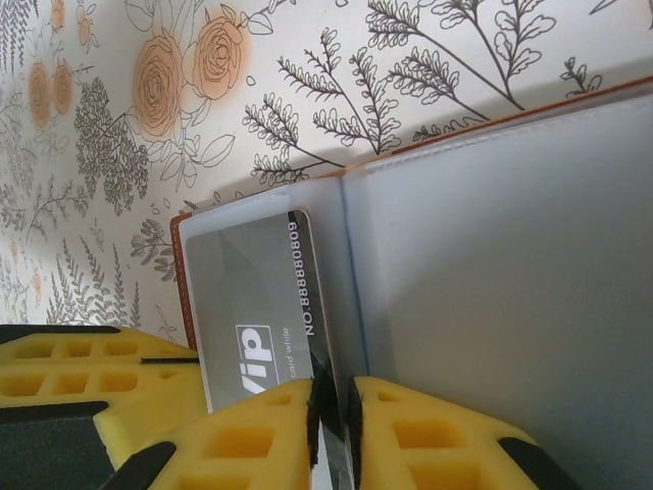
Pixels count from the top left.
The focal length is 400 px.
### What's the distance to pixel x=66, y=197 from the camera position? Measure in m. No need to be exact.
0.23 m

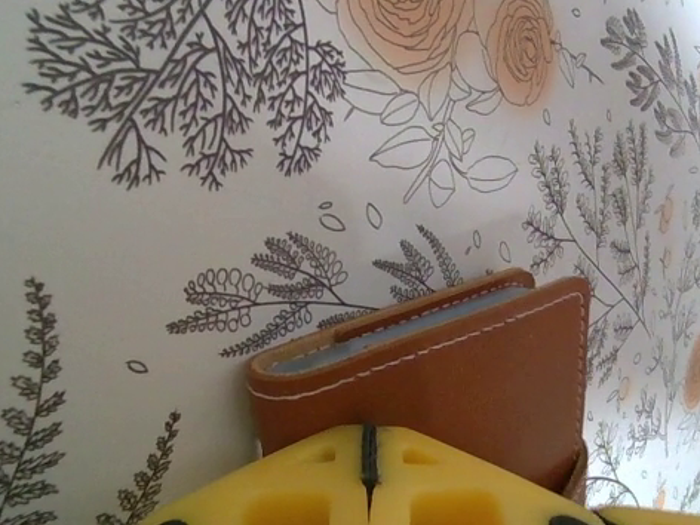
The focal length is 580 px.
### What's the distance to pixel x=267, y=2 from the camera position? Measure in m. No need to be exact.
0.08 m

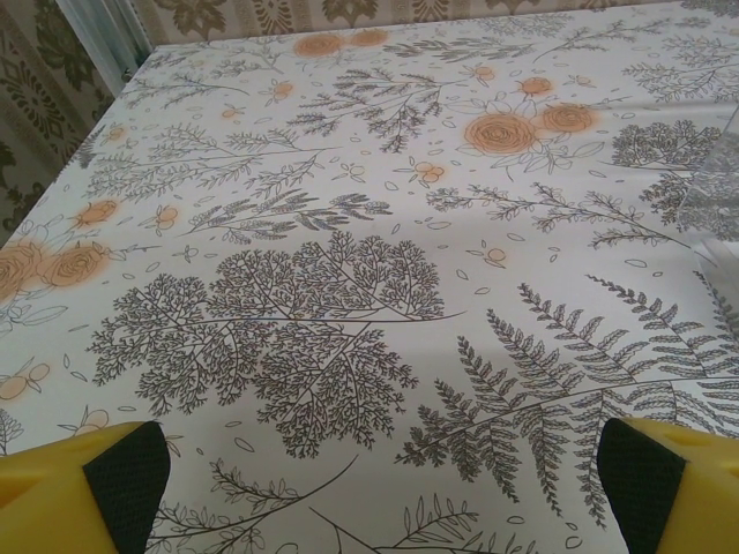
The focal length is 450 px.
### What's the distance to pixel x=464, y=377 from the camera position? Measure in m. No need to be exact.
0.17 m

